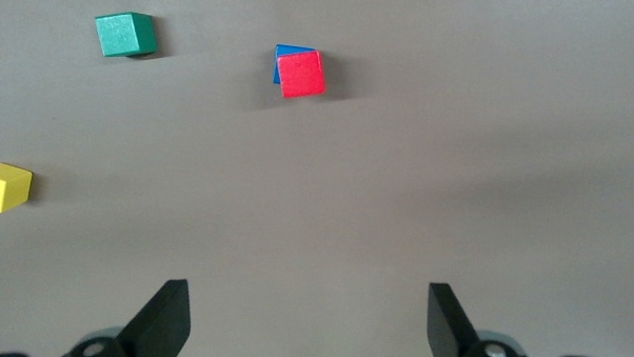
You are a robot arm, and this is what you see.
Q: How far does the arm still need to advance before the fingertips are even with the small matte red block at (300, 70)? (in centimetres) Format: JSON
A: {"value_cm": 31.9}
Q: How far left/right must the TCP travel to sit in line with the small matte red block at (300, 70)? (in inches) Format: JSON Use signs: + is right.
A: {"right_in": -1.2}
